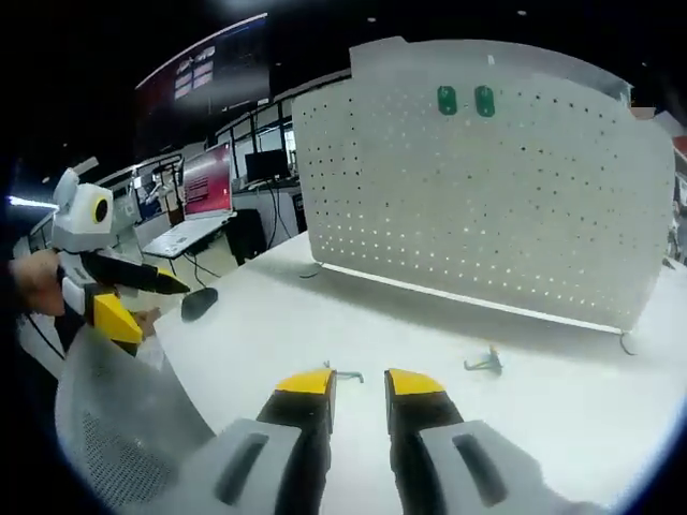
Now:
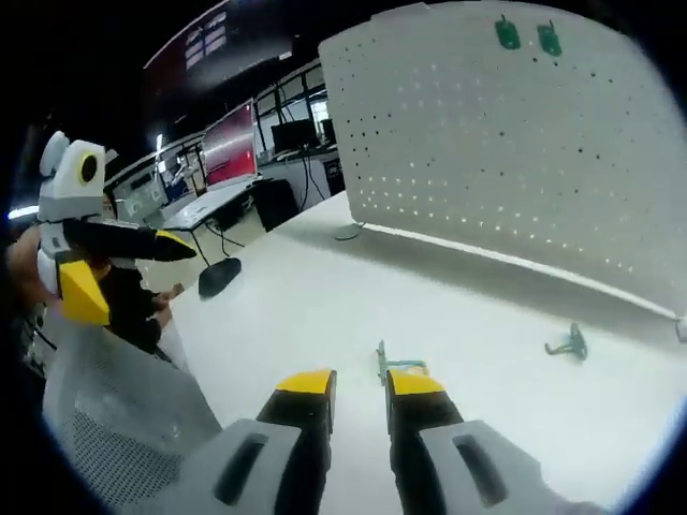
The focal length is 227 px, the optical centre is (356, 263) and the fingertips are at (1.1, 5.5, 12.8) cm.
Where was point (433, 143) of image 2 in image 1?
[383, 195]
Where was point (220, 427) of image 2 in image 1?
[213, 432]
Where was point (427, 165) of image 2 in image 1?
[377, 215]
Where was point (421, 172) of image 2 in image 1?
[369, 222]
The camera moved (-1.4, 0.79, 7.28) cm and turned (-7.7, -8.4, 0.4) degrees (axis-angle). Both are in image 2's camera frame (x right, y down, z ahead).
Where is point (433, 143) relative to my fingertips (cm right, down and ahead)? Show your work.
Same point in image 1: (383, 195)
Lens distortion: too large to triangulate
Estimated depth ≈ 25.8 cm
Right of the camera ≈ 10.1 cm
Down from the camera ≈ -15.9 cm
Offset = (right, down, depth) - fingertips = (10.1, -15.9, 25.8) - (1.1, 5.5, 12.8) = (9.0, -21.4, 13.0) cm
Is that point where the fingertips would close? no
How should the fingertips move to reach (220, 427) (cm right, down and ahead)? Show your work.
Same point in image 1: (213, 432)
Lens distortion: too large to triangulate
Estimated depth ≈ 14.8 cm
Right of the camera ≈ -13.4 cm
Down from the camera ≈ 16.1 cm
Offset = (right, down, depth) - fingertips = (-13.4, 16.1, 14.8) - (1.1, 5.5, 12.8) = (-14.5, 10.6, 2.0) cm
Is that point where the fingertips would close? no
